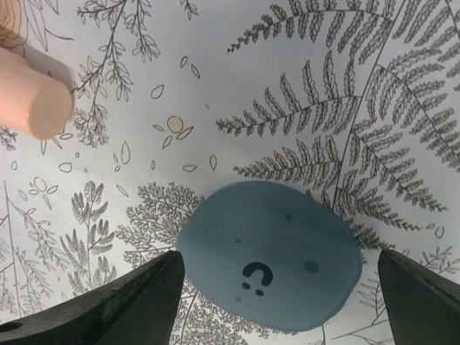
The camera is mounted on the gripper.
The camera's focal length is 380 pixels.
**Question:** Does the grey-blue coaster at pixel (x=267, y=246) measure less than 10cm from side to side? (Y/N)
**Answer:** Y

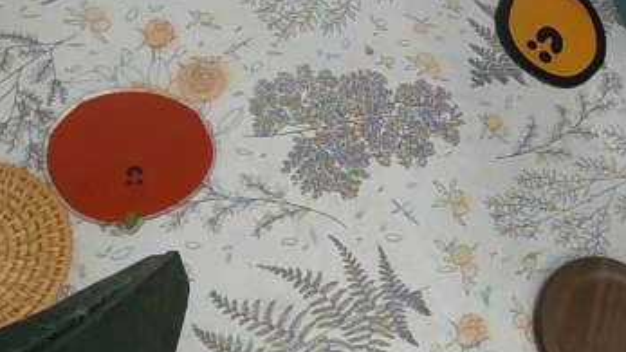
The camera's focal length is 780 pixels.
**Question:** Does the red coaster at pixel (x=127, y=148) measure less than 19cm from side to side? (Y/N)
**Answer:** Y

